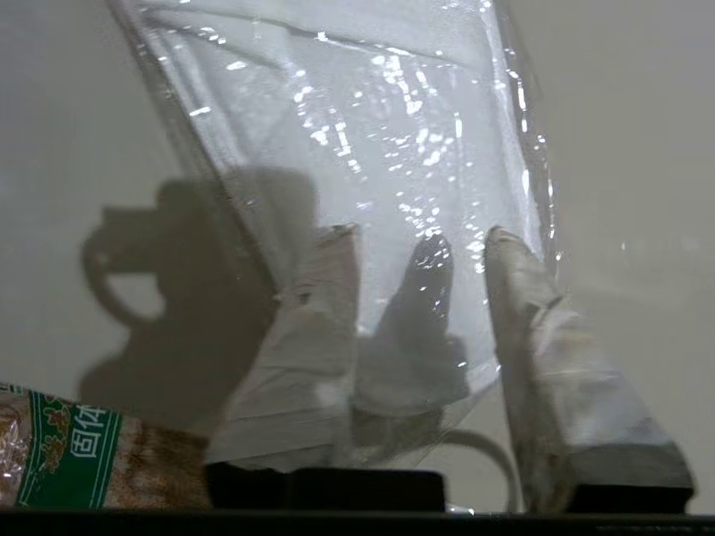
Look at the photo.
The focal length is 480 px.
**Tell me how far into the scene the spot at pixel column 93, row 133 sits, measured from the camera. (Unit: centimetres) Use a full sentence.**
From the lens, the spot at pixel column 93, row 133 is about 17.1 centimeters away.

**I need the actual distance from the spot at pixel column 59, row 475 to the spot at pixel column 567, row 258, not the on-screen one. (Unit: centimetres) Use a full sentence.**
Measured in 3D, the distance from the spot at pixel column 59, row 475 to the spot at pixel column 567, row 258 is 35.7 centimeters.

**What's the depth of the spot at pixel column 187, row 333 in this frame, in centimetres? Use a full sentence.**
The range from the camera to the spot at pixel column 187, row 333 is 17.5 centimeters.

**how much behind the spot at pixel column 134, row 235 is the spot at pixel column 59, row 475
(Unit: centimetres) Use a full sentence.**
The offset in depth of the spot at pixel column 59, row 475 relative to the spot at pixel column 134, row 235 is 16.7 centimeters.

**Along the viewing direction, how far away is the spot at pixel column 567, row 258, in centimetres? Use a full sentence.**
From the look of it, the spot at pixel column 567, row 258 is 19.1 centimeters from the camera.

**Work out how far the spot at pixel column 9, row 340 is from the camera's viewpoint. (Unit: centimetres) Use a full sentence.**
The spot at pixel column 9, row 340 has a depth from the camera of 16.9 centimeters.

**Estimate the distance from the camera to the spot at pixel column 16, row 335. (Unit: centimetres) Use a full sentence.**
The camera is separated from the spot at pixel column 16, row 335 by 16.9 centimeters.

